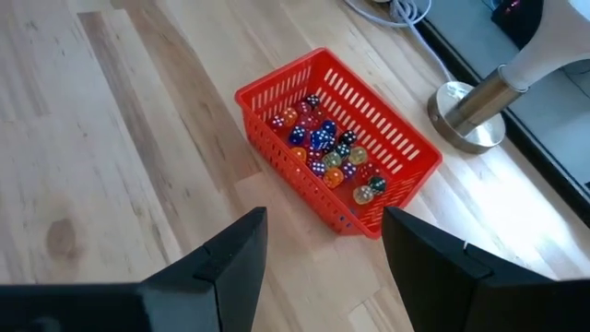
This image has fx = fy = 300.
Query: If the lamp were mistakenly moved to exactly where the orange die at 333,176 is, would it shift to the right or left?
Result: Left
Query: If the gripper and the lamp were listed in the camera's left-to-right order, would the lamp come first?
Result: No
